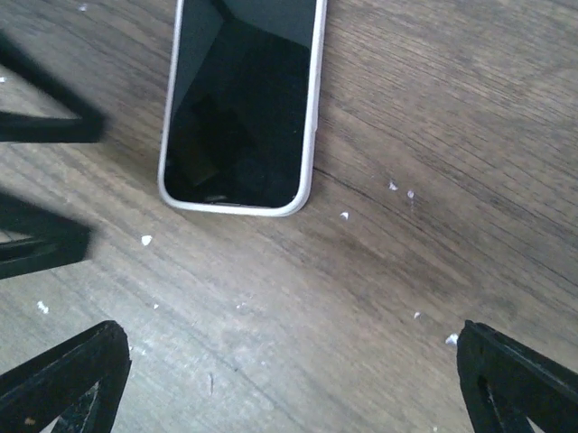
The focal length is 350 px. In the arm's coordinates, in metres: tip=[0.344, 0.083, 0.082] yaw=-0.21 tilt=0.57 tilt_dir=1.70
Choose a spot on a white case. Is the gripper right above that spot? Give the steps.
White case: at (305, 176)
Going straight down, the gripper lands at: (324, 305)
Offset right in the image ~ -0.006 m
Offset up in the image ~ 0.058 m
Image right, in the arm's axes = (cos(yaw), sin(yaw)) = (cos(-0.21), sin(-0.21)) = (0.978, -0.208)
Image up, in the arm's axes = (-sin(yaw), cos(yaw)) = (0.208, 0.978)
Move = offset right * image right + offset up * image up = -0.006 * (0.978, -0.208) + 0.058 * (0.208, 0.978) = (0.006, 0.058) m
Goal = tip + move = (0.344, 0.083) + (0.006, 0.058) = (0.350, 0.141) m
Length of the move = sqrt(0.006**2 + 0.058**2) = 0.058 m
Lined up (within 0.02 m)? 0.058 >= 0.02, so no
